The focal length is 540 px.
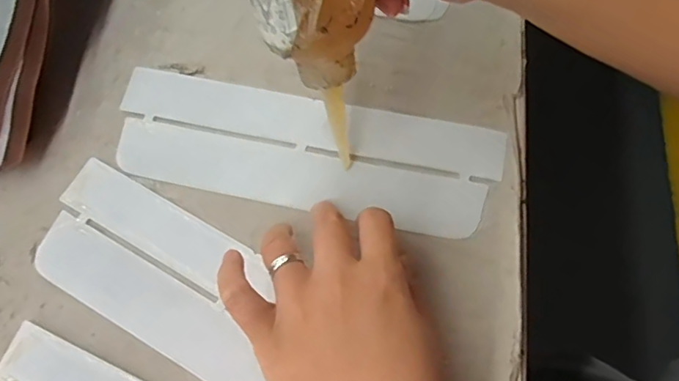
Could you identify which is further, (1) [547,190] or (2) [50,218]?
(1) [547,190]

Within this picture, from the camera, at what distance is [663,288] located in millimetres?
1129

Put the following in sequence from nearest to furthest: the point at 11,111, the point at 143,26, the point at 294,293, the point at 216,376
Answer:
the point at 294,293
the point at 216,376
the point at 11,111
the point at 143,26

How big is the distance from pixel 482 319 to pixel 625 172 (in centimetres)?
98.2

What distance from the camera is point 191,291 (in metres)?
0.291

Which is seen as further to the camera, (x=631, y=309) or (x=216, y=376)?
(x=631, y=309)

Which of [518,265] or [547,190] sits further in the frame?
[547,190]

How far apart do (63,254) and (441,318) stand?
209 millimetres

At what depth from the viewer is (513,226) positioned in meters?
0.294

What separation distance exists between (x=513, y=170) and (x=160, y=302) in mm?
208

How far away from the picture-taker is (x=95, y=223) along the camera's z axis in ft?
0.998

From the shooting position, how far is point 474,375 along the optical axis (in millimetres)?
272

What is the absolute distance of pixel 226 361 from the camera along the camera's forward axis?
0.910ft

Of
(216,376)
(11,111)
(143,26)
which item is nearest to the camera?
(216,376)

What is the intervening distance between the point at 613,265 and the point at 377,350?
1.104m

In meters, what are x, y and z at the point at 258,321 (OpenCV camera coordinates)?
(-0.034, 0.055, 0.227)

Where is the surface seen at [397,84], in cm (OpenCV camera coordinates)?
(3.6, -6.5, 33.1)

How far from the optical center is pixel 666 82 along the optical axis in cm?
29.7

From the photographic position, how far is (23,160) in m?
0.312

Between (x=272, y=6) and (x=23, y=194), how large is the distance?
188 millimetres

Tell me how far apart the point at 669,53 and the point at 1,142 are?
14.48 inches

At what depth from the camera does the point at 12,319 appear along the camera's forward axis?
0.944ft

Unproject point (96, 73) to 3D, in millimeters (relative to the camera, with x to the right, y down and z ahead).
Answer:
(-152, -73, 338)
